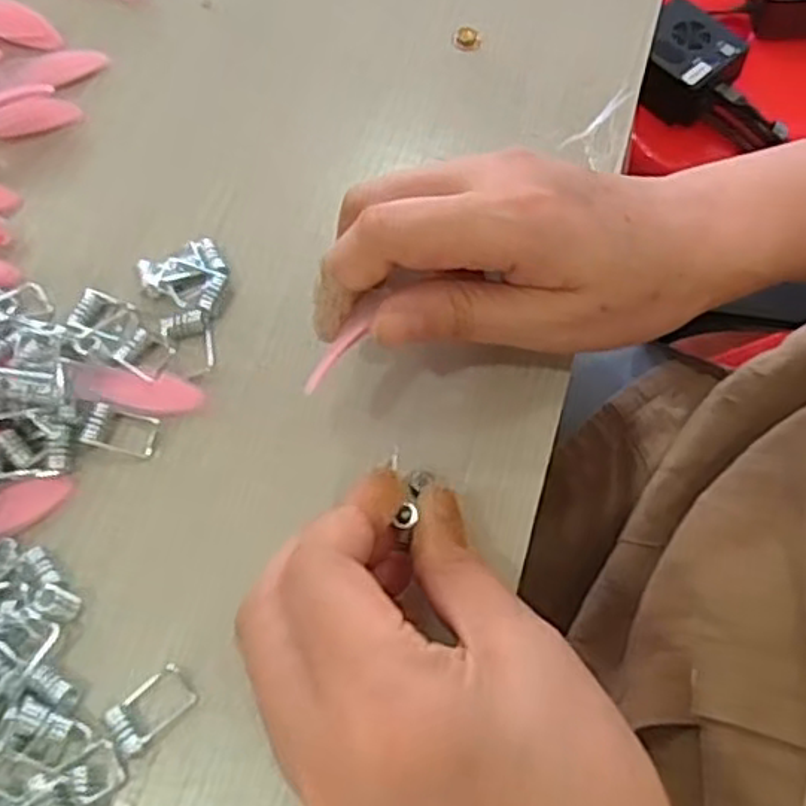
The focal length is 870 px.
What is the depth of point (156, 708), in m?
0.241
